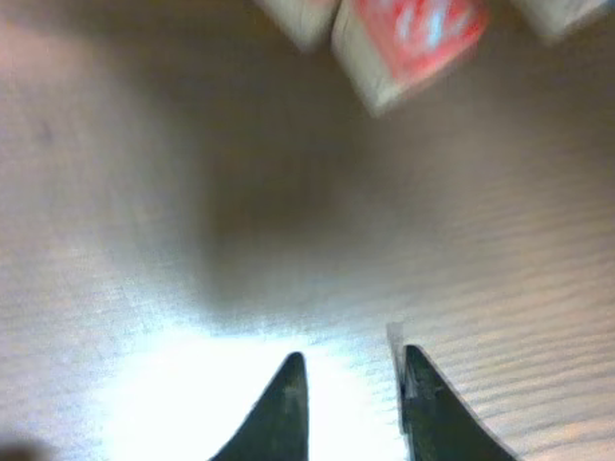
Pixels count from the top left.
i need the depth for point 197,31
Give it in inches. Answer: About 5.7in
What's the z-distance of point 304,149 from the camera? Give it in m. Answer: About 0.149m
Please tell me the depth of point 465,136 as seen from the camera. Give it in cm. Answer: About 15.3cm
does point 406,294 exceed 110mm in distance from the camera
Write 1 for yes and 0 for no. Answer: 1
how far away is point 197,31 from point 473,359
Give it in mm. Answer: About 150mm
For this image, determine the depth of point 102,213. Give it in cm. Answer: About 14.5cm
